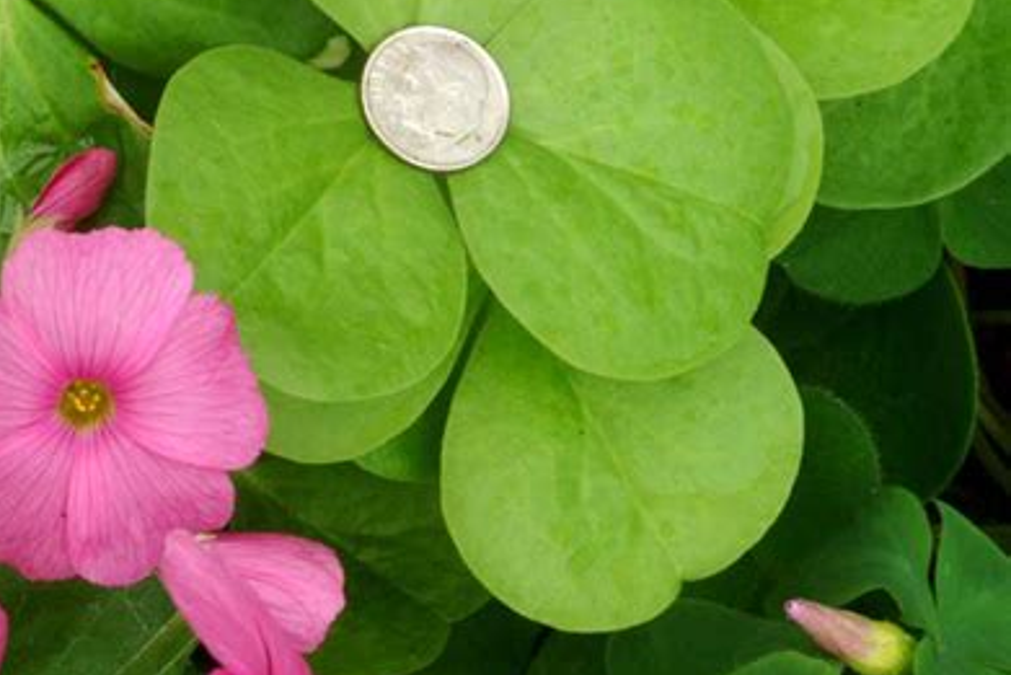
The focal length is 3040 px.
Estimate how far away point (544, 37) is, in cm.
35.9
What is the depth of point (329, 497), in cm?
39.7
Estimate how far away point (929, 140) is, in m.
0.397
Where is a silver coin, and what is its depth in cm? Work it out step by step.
Location: (435, 99)
Edges: (378, 47), (495, 148)
Apparent span = sqrt((495 - 378)**2 + (148 - 47)**2) = 155 px
Physical span ~ 1.8 cm
Distance from the camera = focal length * physical span / apparent span = 3040 * 1.8 / 155 = 35.3 cm
